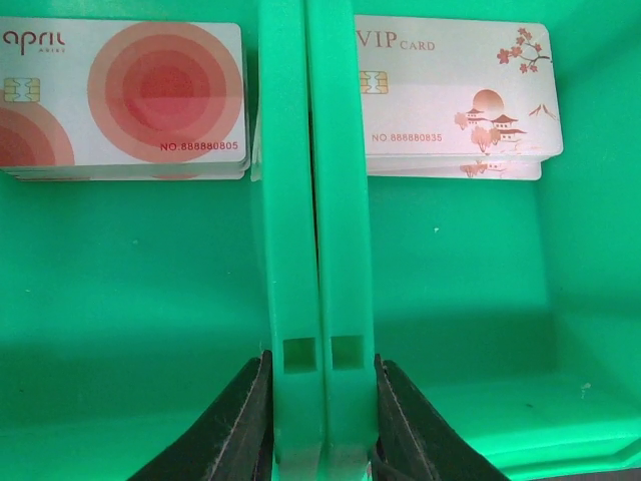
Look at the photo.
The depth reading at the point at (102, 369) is 0.14 m.
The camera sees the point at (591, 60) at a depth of 0.15 m.
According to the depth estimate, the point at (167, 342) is 0.15 m from the camera.
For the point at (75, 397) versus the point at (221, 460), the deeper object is the point at (75, 397).
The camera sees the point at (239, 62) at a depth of 0.14 m.
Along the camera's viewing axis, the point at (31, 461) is 0.12 m out.
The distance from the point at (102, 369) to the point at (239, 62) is 0.12 m.
